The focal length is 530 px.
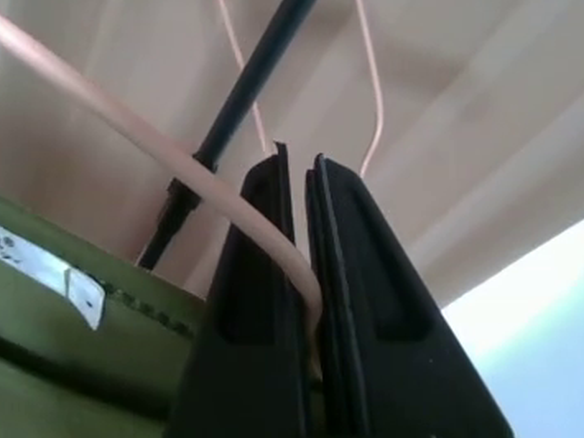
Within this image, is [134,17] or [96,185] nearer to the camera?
[134,17]

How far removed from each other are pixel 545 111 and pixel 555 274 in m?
0.303

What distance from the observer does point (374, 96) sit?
2.636 ft

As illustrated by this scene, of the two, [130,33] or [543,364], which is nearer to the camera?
[130,33]

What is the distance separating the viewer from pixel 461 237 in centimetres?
105.7

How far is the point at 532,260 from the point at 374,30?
1.742 feet

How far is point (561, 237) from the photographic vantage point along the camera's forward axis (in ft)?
3.118

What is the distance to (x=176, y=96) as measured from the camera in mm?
749

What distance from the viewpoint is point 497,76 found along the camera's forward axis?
2.528 ft

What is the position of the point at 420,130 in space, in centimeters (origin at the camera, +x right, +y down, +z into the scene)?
(19.9, -13.8, 84.8)

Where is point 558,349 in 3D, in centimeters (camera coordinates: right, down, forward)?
(44.1, 21.7, 92.7)

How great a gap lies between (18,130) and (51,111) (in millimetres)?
64

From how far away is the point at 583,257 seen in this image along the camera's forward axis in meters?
0.913

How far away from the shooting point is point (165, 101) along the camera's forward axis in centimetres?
75.2

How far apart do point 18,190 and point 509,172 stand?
2.659ft

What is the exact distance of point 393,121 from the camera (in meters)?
0.836

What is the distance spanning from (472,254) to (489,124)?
0.338 m

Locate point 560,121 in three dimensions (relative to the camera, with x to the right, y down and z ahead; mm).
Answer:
(394, -145, 809)

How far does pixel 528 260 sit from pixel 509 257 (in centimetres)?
3.5

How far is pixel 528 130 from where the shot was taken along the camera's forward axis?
828 millimetres

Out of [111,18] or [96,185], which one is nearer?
[111,18]
